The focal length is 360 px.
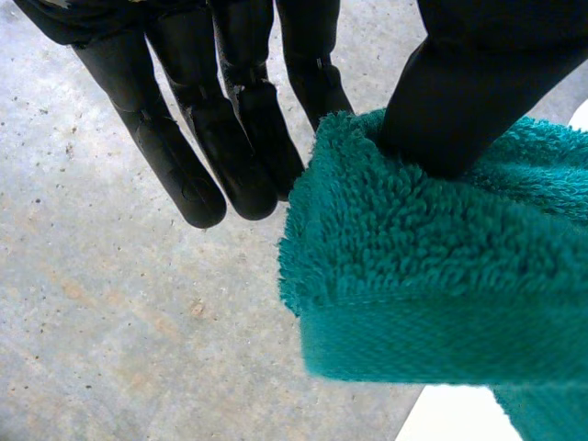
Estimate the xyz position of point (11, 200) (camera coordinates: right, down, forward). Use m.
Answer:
(-0.484, -0.039, 0.610)

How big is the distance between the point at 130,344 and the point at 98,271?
13.5 centimetres

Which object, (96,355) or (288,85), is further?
(288,85)

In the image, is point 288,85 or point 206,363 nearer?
point 206,363

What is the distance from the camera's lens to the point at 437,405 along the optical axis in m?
0.579

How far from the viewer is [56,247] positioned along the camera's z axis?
603 millimetres

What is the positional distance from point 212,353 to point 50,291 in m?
0.285

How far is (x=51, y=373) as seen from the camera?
0.560m

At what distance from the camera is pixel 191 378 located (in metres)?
0.589

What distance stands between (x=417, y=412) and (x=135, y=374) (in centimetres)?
47.4

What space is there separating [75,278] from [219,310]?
0.243 m

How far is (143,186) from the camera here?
0.645 metres

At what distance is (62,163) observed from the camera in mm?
633

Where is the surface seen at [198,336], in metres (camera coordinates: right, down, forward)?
(-0.161, 0.191, 0.605)

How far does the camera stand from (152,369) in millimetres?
583

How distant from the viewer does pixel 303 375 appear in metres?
0.619

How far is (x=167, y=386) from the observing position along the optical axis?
581mm

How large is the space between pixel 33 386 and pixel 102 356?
104 millimetres

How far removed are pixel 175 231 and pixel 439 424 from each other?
1.747 feet

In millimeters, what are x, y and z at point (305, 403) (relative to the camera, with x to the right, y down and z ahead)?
(18, 306, 608)
